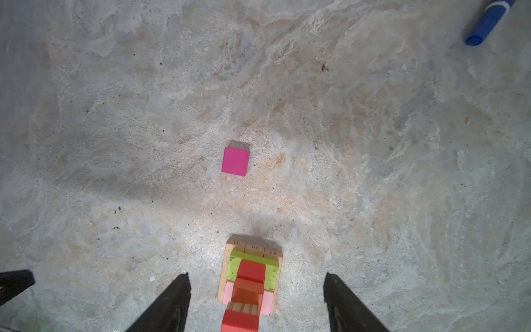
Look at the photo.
The breadth of the magenta cube is about 31 mm.
From the magenta cube at column 235, row 160 to the tower at column 249, row 283 it is 127 mm.
The magenta cube is at a depth of 229 mm.
In this image, the depth of the tower is roughly 189 mm.
